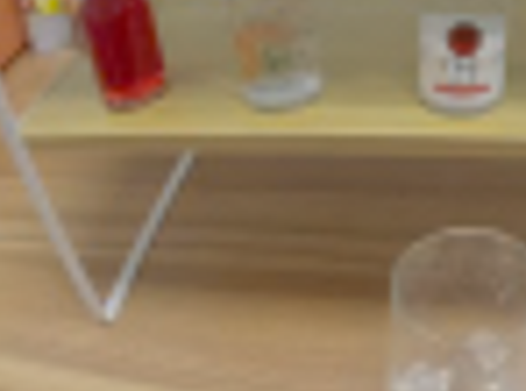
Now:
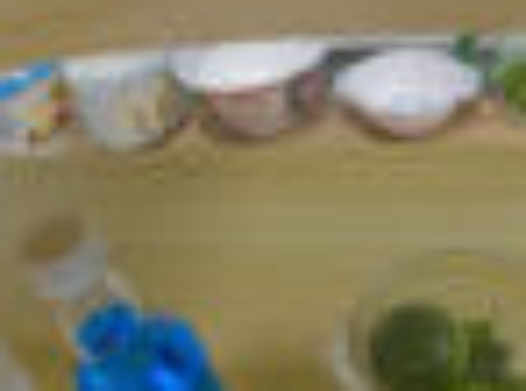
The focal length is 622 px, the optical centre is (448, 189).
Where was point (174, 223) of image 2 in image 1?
out of view
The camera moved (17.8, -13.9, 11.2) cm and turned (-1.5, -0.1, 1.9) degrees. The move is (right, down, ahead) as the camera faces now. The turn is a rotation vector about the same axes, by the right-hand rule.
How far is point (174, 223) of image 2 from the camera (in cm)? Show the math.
In image 1: out of view, so can't triangulate
Estimated depth: about 26.0 cm
